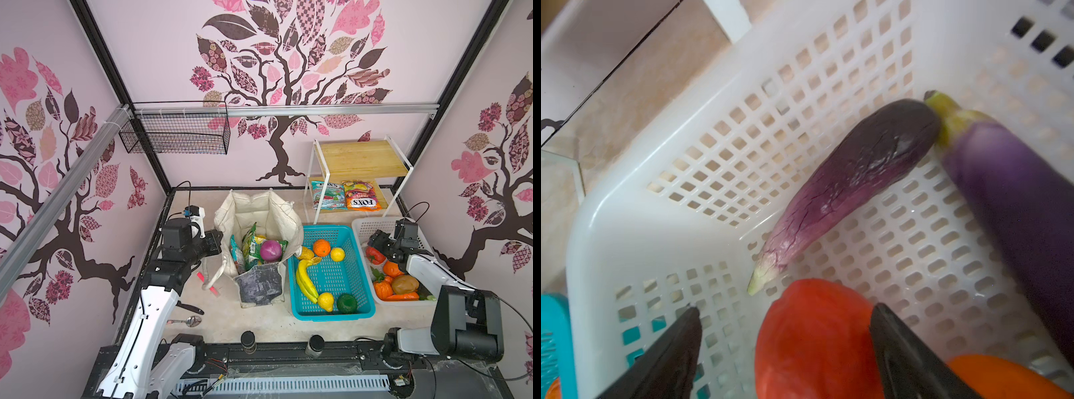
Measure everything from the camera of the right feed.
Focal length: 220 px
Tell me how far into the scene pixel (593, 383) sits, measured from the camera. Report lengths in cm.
9.1
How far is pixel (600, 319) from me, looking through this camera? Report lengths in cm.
10.1
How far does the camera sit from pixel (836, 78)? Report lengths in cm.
12.2
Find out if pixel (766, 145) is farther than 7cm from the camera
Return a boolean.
true
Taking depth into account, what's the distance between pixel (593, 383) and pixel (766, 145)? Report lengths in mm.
133
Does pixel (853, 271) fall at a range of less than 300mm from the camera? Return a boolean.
true
